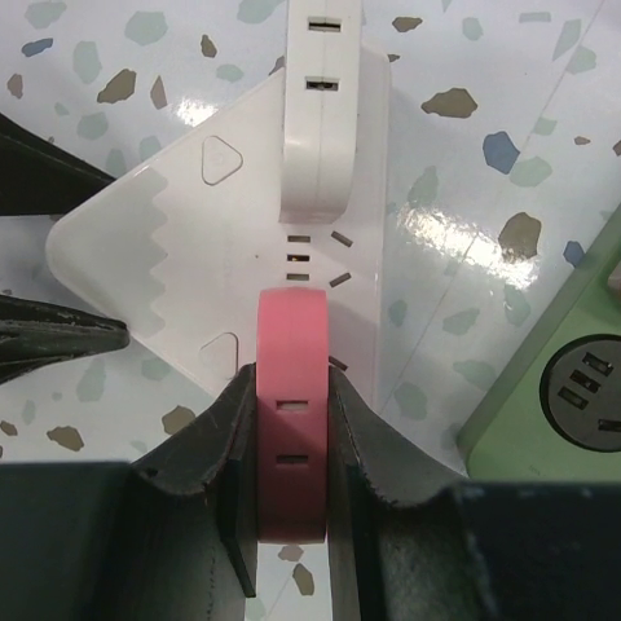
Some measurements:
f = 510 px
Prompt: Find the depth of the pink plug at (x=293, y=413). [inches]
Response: 4.5 inches

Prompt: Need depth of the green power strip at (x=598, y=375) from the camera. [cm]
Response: 15.5 centimeters

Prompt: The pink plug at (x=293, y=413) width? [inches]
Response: 0.5 inches

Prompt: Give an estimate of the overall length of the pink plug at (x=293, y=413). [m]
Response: 0.058 meters

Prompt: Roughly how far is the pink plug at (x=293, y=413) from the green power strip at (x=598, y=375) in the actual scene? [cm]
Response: 10.2 centimeters

